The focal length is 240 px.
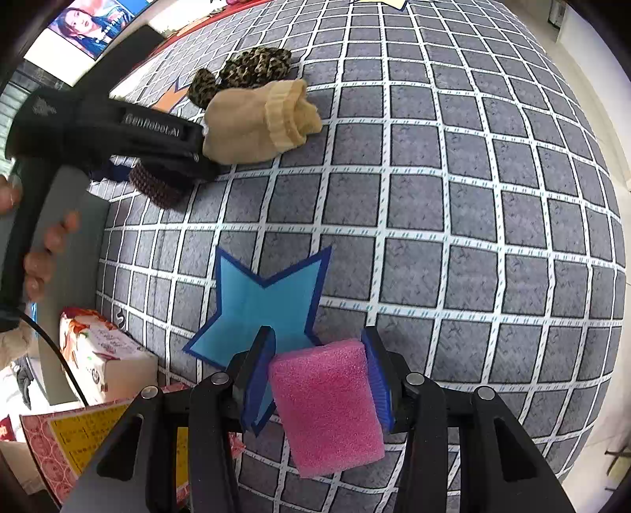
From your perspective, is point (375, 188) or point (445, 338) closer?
point (445, 338)

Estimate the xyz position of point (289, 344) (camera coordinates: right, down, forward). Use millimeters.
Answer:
(-20, 52, 163)

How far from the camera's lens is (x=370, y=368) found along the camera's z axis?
0.10 metres

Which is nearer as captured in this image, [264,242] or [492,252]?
[492,252]

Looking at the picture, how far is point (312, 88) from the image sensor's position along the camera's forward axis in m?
0.20

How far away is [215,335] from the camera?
18.0 centimetres

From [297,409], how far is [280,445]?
100mm

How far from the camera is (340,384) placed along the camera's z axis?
10.0cm

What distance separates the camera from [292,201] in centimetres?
18.1

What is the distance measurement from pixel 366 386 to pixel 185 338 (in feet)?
0.54

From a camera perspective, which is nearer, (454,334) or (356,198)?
(454,334)

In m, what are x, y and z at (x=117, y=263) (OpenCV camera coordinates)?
(-0.251, -0.008, 0.229)

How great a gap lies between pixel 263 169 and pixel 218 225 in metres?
0.06

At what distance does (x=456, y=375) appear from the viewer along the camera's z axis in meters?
0.14

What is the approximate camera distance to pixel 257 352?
0.09m

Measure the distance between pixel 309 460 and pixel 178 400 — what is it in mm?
67

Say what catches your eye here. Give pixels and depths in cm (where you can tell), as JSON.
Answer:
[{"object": "tissue pack", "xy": [99, 355]}, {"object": "blue star", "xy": [264, 308], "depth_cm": 17.2}, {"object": "leopard cloth", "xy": [249, 71]}, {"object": "pink foam sponge", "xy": [327, 403], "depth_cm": 9.7}, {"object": "tan hat", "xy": [256, 122], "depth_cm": 14.6}, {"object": "maroon hat", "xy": [158, 186], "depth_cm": 17.2}]

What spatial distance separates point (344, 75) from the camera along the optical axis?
0.19 m
